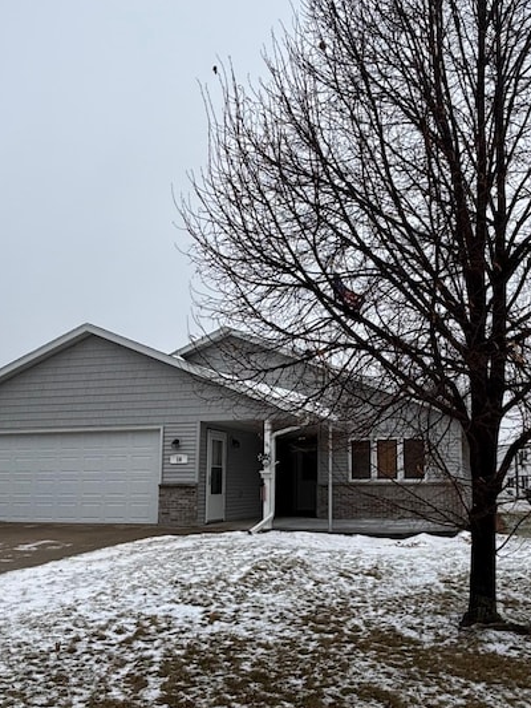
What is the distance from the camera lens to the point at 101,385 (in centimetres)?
1576

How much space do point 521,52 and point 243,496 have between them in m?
13.2

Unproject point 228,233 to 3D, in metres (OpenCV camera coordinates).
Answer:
(-0.30, -1.00, 5.63)

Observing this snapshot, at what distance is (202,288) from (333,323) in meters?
1.34

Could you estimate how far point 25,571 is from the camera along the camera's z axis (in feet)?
28.9

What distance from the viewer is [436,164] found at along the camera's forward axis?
215 inches

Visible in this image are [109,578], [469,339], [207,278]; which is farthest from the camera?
[109,578]

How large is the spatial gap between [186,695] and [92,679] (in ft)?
2.72

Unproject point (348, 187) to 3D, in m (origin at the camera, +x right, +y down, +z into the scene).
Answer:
(0.67, -1.31, 5.27)

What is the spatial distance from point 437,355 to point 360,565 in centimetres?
508

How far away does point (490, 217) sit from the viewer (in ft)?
18.9

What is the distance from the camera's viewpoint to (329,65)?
5.70 meters

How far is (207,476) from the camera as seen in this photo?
48.4ft

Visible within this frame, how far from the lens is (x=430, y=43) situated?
551 cm

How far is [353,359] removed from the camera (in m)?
5.58

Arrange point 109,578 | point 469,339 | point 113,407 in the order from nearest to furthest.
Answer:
point 469,339, point 109,578, point 113,407

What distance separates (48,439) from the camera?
52.8 ft

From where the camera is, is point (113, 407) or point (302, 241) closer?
point (302, 241)

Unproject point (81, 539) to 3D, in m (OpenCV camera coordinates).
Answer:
(-3.44, 3.51, 12.21)

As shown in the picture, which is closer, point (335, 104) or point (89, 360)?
point (335, 104)

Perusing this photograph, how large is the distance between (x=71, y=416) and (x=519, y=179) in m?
12.6

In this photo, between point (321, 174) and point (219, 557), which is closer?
point (321, 174)

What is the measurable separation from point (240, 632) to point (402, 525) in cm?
917
